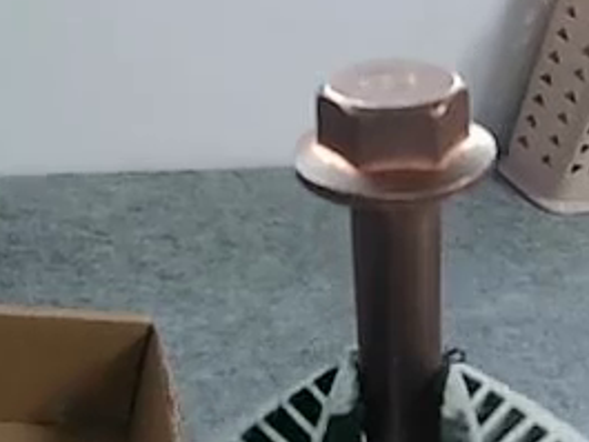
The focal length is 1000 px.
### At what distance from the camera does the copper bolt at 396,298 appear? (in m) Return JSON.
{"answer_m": 0.107}

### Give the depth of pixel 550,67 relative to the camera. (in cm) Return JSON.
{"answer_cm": 59.1}

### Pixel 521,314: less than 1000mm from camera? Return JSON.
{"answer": true}

